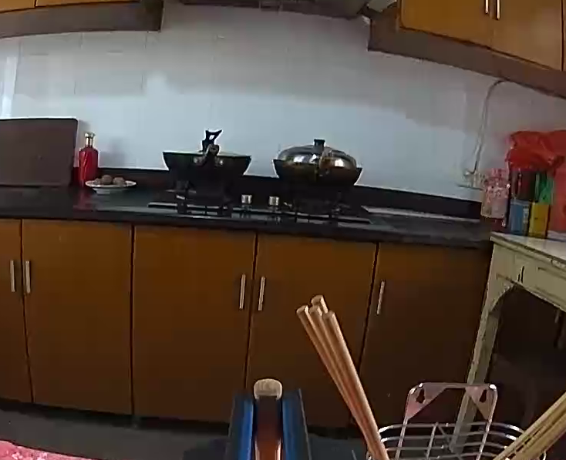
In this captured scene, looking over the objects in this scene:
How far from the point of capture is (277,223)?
137.8 centimetres

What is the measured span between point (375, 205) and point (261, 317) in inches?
31.00

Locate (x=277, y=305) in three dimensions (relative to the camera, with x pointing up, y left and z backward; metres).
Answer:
(-0.225, 0.015, -1.414)

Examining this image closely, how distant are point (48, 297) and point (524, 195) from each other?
6.166 feet

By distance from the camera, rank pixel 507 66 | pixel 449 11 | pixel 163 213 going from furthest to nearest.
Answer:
1. pixel 507 66
2. pixel 449 11
3. pixel 163 213

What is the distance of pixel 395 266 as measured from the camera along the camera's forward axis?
143.1 centimetres

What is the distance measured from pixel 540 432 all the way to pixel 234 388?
125.0 centimetres

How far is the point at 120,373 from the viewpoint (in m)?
1.406

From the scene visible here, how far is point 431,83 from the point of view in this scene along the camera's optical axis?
6.261 feet

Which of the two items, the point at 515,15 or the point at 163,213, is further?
the point at 515,15

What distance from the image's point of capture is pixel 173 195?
163.9 cm

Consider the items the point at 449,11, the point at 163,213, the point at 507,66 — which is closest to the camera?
the point at 163,213

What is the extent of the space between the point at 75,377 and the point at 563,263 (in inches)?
57.96

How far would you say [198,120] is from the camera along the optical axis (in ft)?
6.039

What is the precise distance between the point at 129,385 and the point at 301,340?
1.881ft

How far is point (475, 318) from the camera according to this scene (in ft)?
4.873

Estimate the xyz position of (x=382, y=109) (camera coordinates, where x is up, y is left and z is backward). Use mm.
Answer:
(506, -411, -1904)

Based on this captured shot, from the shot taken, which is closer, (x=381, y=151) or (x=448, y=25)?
(x=448, y=25)

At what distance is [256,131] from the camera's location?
1.869 meters

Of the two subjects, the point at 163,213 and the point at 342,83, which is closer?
the point at 163,213

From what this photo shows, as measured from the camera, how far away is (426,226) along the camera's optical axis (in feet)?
5.315

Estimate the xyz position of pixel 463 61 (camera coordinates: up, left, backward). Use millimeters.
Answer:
(706, -735, -1772)

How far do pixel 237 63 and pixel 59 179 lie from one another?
83.8 centimetres
